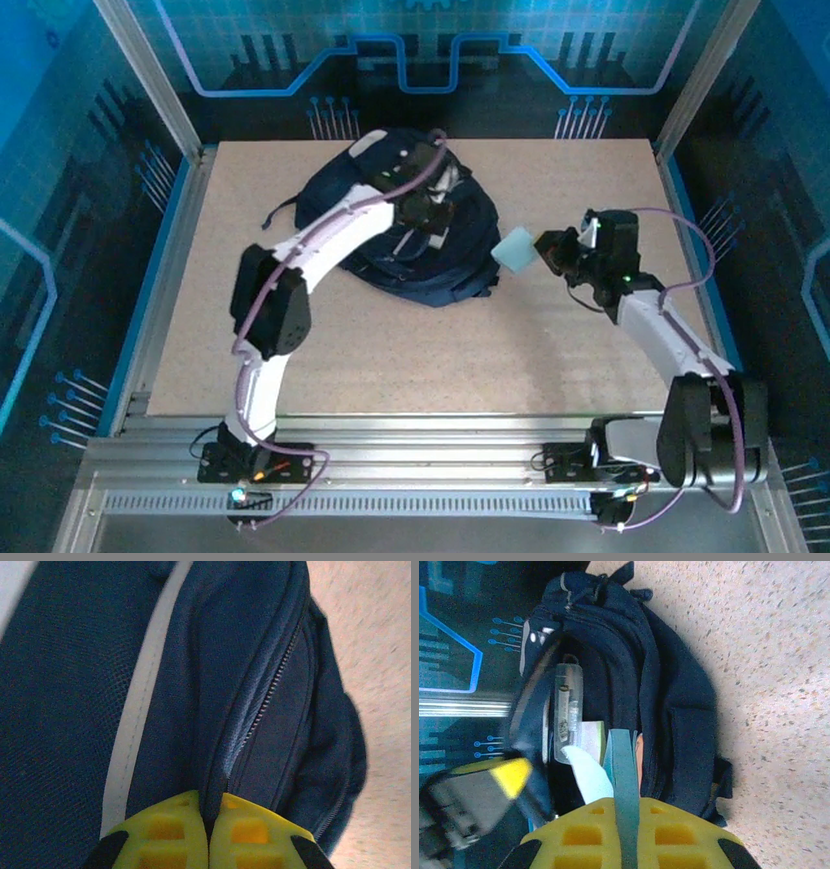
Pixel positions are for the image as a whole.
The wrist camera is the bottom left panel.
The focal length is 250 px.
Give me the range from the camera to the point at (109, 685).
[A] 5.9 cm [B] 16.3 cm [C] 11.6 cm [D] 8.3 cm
[C]

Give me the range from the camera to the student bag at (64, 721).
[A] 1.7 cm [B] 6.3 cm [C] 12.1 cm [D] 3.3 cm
[C]

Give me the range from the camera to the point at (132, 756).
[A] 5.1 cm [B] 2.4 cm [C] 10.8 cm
[C]

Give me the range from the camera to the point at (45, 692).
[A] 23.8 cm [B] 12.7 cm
[B]

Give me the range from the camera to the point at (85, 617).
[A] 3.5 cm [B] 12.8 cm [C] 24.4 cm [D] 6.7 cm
[B]

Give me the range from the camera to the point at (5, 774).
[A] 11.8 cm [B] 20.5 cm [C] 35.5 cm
[A]

